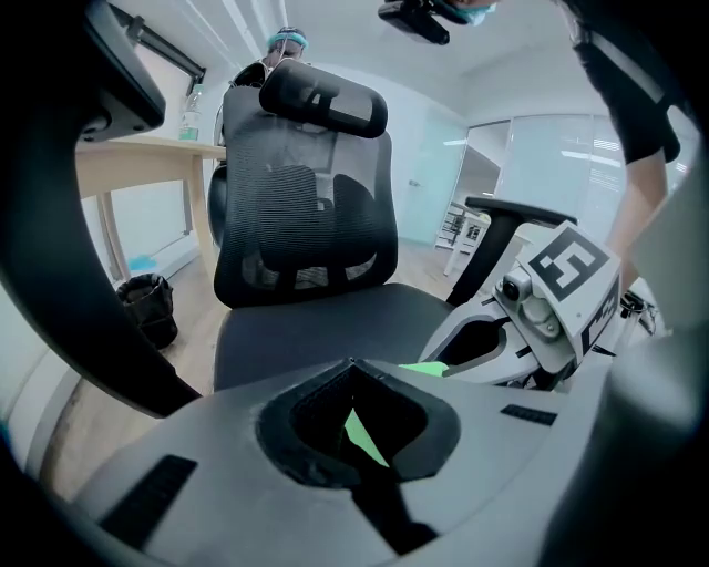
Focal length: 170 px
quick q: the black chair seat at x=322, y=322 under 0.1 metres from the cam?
No

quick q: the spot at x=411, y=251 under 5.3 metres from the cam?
Yes

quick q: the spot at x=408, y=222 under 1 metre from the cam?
No

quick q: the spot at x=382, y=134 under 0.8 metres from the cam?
Yes

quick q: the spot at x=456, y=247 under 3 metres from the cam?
Yes

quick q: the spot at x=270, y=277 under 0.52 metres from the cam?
Yes

